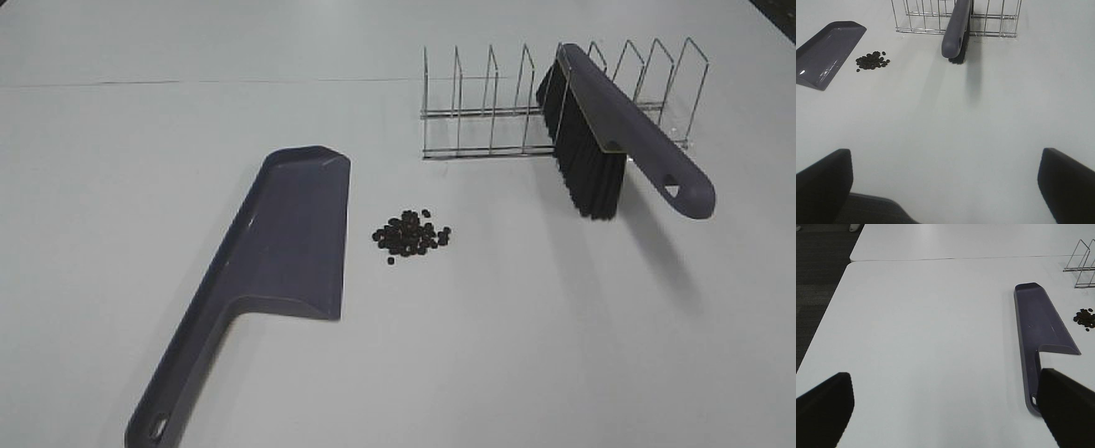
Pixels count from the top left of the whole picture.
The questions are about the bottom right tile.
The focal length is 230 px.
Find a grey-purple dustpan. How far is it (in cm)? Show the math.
Location: (1039, 327)
Edges: (1020, 350), (1075, 344)
Apparent span = √((1075 - 1020)² + (350 - 344)²) = 55 px
Physical span ≈ 11.6 cm
Distance = focal length · physical span / apparent span = 230 · 11.6 / 55 = 48.5 cm
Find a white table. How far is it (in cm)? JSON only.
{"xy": [927, 327], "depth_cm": 50.0}
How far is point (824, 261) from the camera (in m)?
2.028
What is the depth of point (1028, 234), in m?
0.759
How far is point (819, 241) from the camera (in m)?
2.238
